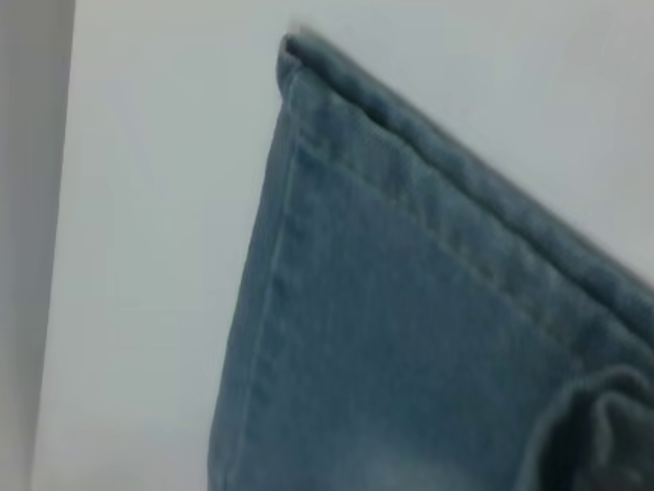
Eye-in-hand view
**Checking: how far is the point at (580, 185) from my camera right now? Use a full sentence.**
In camera coordinates, the point at (580, 185) has a depth of 0.168 m.

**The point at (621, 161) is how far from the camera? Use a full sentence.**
The photo places the point at (621, 161) at a depth of 0.159 m.

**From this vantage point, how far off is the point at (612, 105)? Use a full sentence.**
The point at (612, 105) is at a depth of 0.156 m.

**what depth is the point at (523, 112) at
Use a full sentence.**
The estimated depth of the point at (523, 112) from the camera is 0.172 m.

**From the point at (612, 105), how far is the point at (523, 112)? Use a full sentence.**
The direct distance between the point at (612, 105) and the point at (523, 112) works out to 0.019 m.

